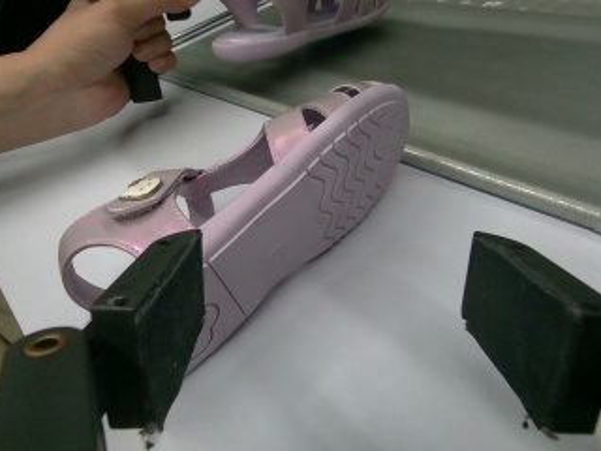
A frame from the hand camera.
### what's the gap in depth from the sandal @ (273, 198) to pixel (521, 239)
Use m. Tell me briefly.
0.039 metres more distance.

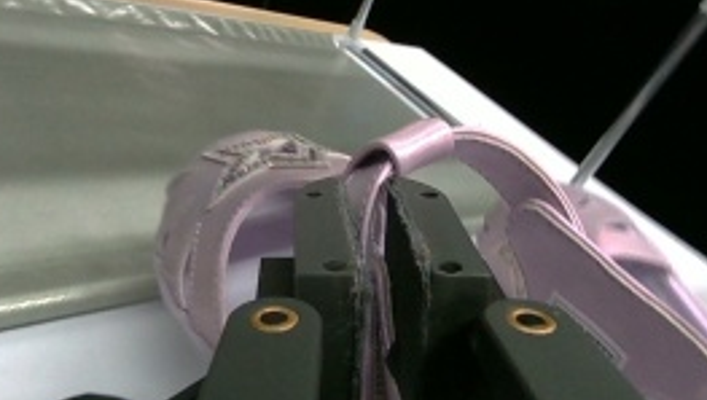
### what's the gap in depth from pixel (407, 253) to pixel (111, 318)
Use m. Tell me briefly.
0.112 metres more distance.

